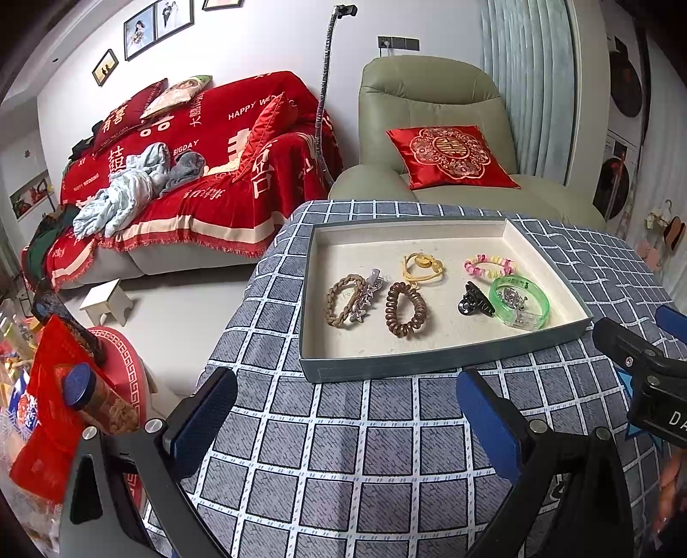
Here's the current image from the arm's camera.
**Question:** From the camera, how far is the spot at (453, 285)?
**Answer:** Approximately 278 millimeters

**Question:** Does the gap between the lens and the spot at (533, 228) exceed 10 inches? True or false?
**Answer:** True

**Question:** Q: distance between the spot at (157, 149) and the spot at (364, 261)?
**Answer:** Approximately 1578 millimeters

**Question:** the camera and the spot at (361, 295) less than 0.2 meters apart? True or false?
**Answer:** False

